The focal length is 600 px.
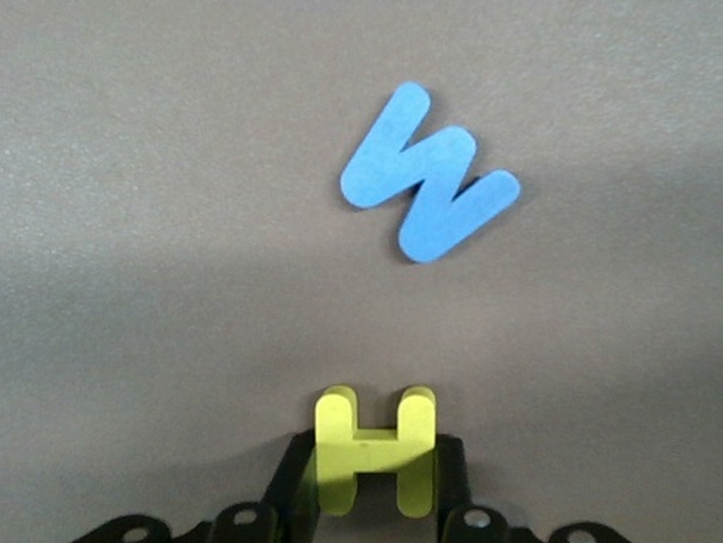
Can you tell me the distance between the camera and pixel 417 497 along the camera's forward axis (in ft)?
0.495

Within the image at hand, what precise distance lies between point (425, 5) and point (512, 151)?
1.63 inches

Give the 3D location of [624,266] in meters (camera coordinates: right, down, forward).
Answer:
(0.068, -0.001, 0.150)

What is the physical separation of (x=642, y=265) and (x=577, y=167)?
31 mm

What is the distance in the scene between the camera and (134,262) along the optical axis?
15.7 cm

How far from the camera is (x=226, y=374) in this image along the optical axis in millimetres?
159

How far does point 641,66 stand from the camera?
0.471 ft

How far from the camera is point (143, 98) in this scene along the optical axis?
151 millimetres

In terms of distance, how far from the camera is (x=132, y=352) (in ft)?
0.523

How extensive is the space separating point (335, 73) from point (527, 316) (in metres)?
0.078

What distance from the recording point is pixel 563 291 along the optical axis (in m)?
0.152

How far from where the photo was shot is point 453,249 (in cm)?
15.2

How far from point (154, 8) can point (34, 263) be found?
7.0 cm

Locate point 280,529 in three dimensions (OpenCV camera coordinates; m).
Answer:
(-0.016, 0.052, 0.123)

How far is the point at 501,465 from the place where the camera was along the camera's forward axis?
158mm

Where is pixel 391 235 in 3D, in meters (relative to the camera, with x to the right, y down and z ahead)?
(0.008, -0.009, 0.152)

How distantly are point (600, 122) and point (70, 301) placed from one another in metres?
0.141

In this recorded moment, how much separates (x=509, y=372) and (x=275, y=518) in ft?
0.225
